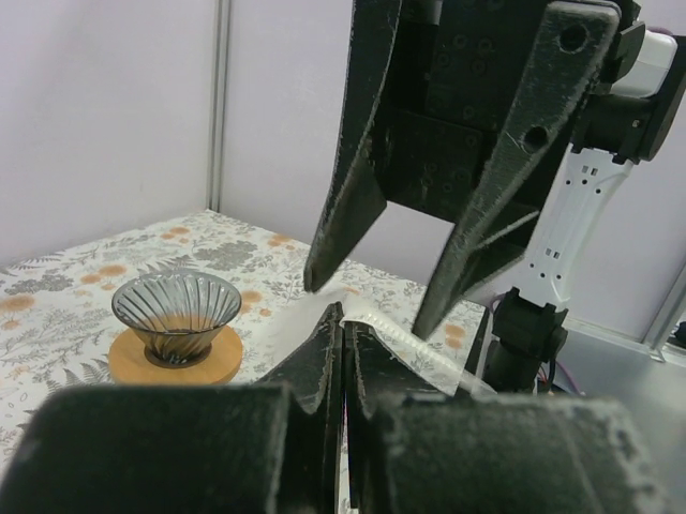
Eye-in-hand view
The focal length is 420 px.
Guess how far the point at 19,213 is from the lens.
669mm
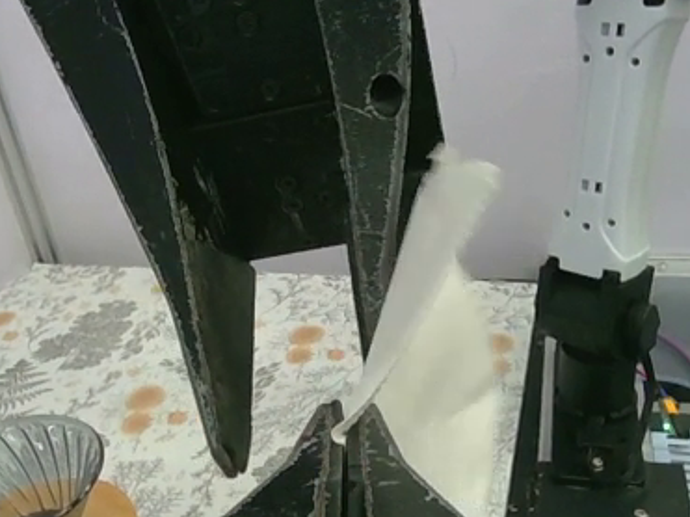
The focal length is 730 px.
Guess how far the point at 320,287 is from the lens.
891mm
